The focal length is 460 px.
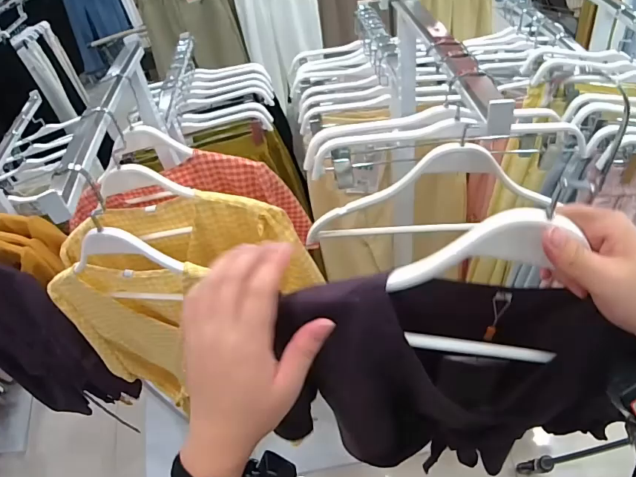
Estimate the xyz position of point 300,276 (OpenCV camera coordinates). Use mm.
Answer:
(-27, 57, 694)

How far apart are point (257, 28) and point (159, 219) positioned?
5.444 ft

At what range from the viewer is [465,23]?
198.1cm

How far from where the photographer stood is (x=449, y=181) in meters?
1.017

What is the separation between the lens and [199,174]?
0.701 meters

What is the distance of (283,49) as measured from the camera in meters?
2.105

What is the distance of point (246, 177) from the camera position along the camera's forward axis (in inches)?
27.94

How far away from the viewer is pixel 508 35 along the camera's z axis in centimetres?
105.2

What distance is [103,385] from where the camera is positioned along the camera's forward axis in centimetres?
101.2

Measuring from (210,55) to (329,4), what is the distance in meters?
0.592

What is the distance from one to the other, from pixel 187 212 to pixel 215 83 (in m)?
0.508

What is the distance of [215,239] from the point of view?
66.0 cm

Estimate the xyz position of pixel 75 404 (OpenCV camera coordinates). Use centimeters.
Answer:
(-67.4, 40.5, 104.6)

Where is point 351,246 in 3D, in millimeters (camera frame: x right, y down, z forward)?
(85, 22, 1180)

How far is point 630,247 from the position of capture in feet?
0.791
